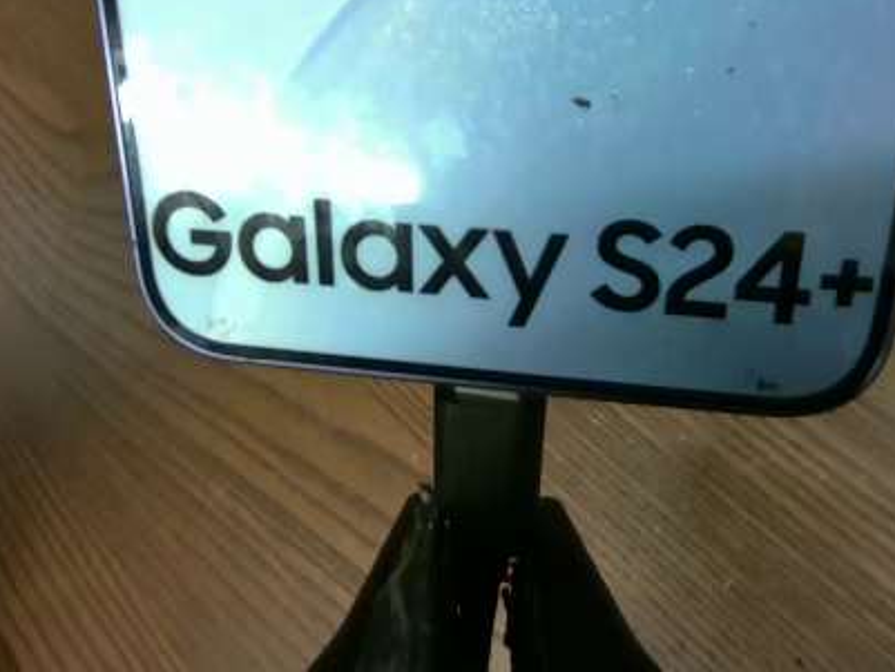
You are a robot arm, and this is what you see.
Question: Where do I need to move, side to side and up and down, to be pointing at the phone (inches)?
Answer: right 0.1 in, then up 2.3 in

